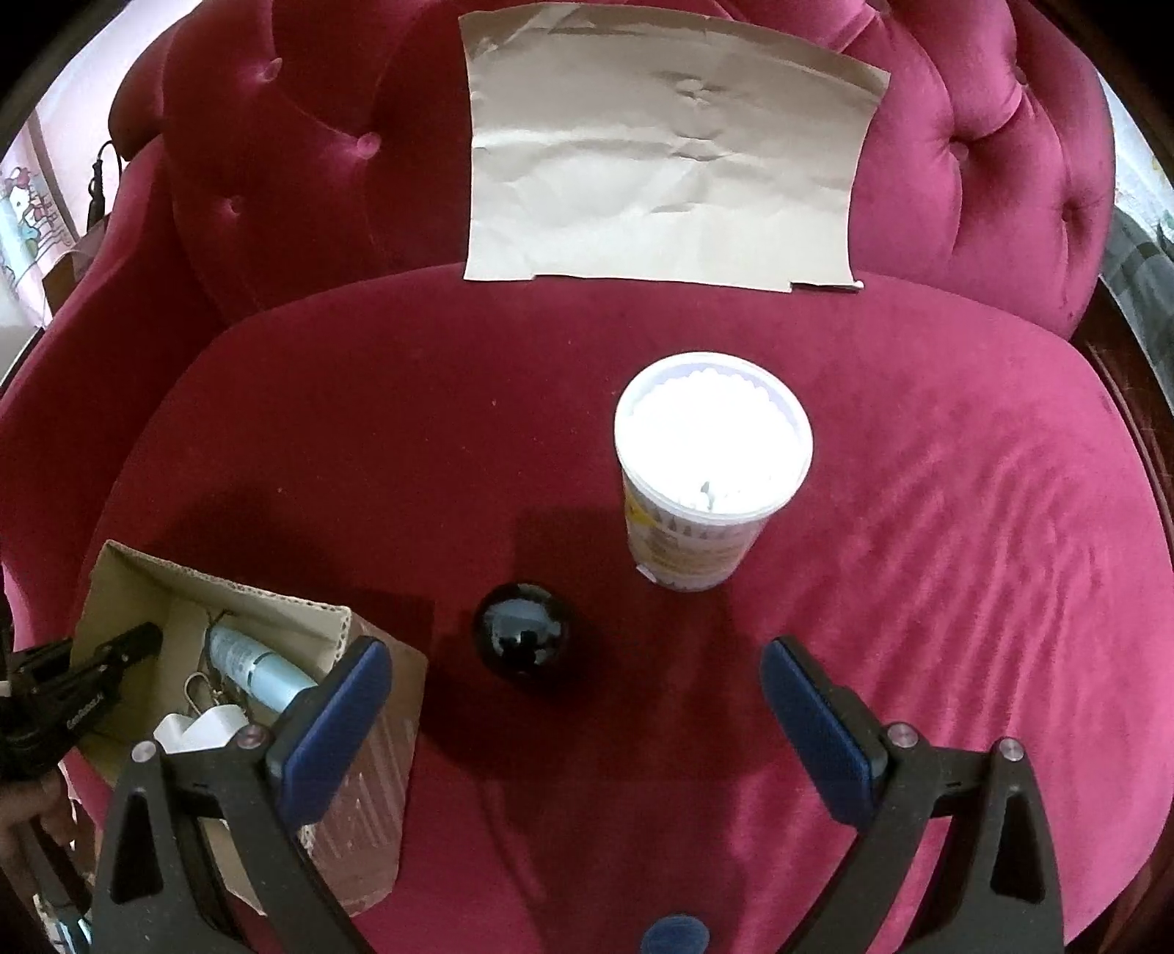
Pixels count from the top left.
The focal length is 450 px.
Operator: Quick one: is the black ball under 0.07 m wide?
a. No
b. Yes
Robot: b
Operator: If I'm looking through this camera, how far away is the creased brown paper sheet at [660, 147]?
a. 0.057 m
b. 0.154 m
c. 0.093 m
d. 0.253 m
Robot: d
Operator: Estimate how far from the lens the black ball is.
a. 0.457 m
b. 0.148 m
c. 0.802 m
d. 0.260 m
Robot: b
